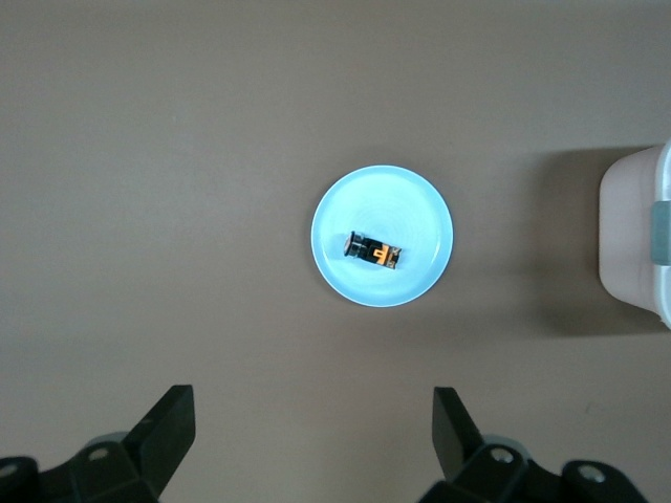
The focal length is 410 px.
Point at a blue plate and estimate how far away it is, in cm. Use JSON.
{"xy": [383, 236], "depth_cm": 54.9}
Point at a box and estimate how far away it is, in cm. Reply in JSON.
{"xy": [639, 236], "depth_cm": 45.4}
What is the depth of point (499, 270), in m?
0.557
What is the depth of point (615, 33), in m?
0.535
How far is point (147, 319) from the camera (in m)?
0.555
